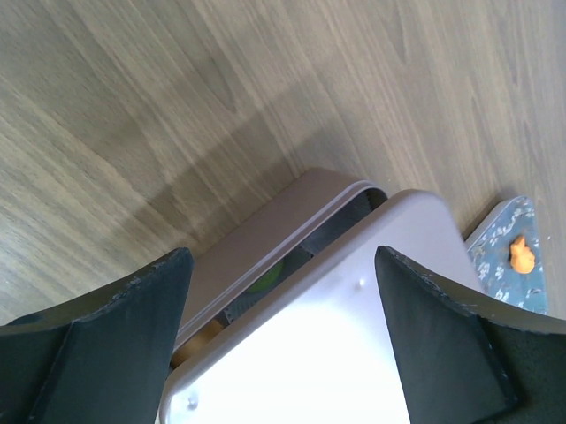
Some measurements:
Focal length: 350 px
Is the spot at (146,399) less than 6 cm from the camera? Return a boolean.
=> False
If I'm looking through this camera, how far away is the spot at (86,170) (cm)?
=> 18.9 cm.
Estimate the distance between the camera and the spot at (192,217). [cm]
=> 22.7 cm.
